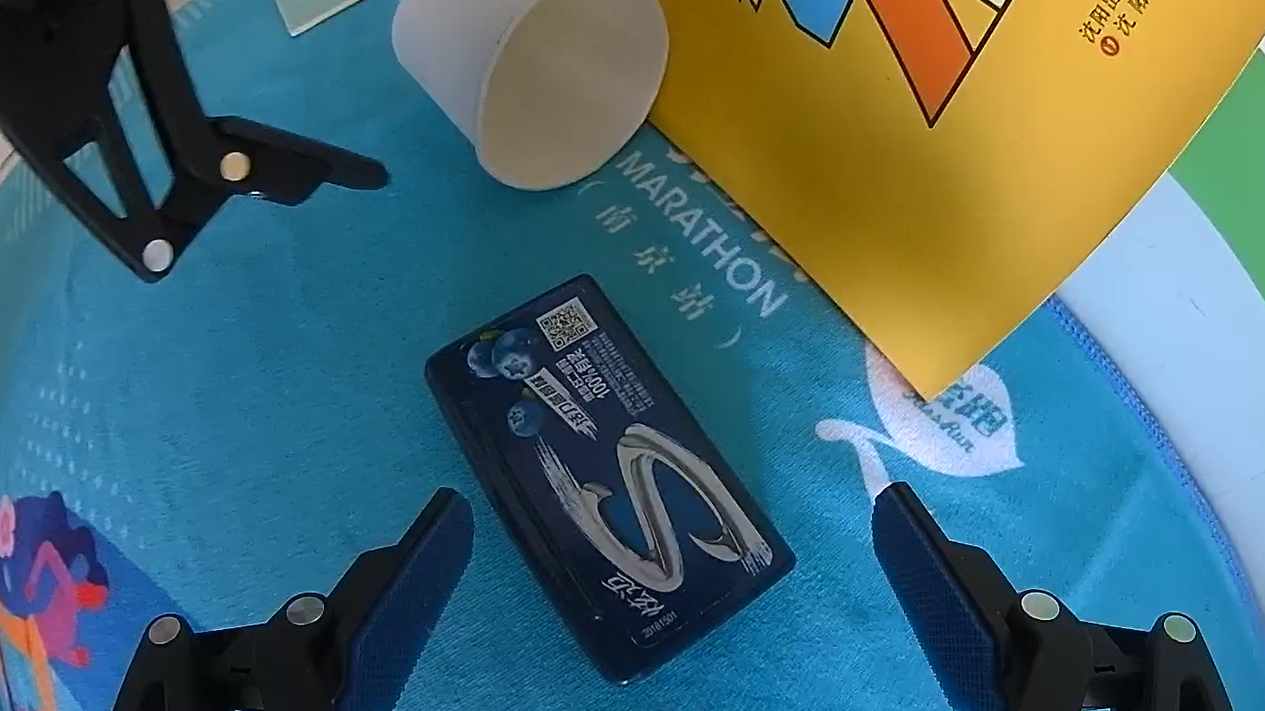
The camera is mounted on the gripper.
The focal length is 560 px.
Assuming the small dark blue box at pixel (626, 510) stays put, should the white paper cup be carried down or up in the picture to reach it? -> down
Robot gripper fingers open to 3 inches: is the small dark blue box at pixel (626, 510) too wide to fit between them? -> No
